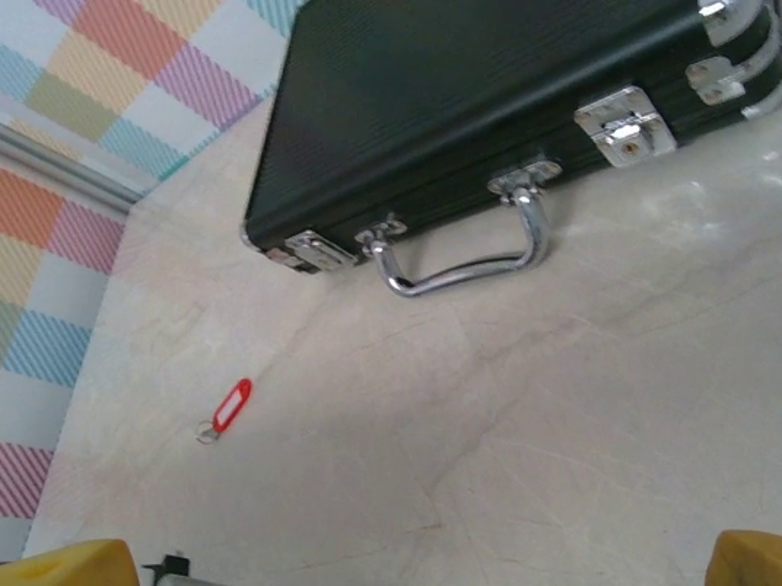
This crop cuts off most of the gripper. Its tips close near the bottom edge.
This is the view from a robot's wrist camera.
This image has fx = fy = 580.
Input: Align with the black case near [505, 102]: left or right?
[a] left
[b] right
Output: [b] right
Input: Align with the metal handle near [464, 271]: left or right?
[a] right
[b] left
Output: [a] right
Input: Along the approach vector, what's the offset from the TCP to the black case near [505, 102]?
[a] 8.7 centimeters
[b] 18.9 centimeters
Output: [b] 18.9 centimeters
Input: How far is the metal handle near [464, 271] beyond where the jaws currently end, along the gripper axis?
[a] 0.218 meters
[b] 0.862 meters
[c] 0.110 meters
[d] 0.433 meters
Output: [a] 0.218 meters
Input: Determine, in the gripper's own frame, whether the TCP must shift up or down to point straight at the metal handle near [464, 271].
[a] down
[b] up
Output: [a] down
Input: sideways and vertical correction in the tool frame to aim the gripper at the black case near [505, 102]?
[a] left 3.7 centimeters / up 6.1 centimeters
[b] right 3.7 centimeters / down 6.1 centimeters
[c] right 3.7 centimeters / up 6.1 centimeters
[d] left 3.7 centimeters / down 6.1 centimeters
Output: [c] right 3.7 centimeters / up 6.1 centimeters
